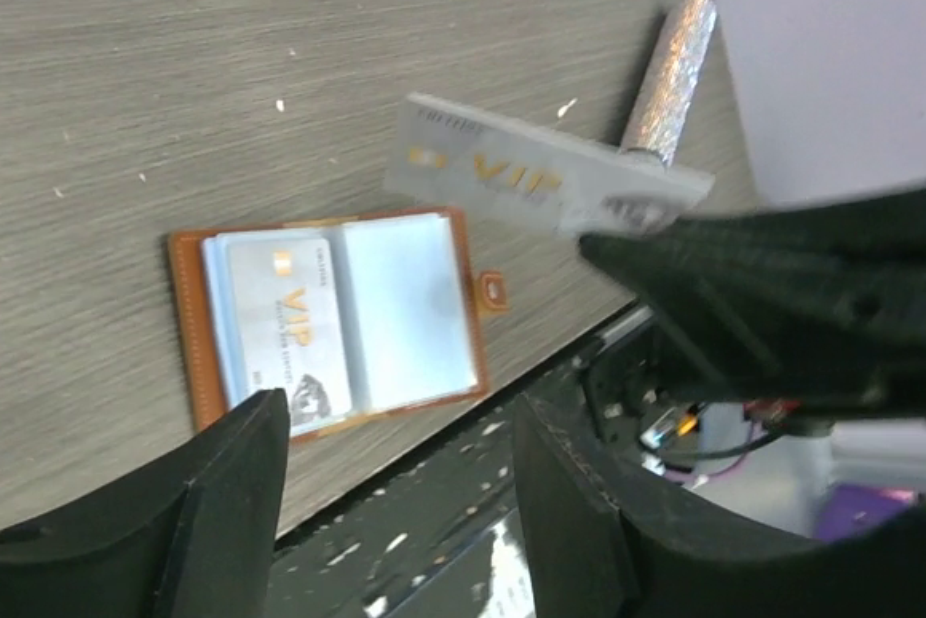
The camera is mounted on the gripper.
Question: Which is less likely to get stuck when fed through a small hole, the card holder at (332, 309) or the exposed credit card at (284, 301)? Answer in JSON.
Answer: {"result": "the exposed credit card"}

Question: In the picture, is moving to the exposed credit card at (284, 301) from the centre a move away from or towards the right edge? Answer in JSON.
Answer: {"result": "away from"}

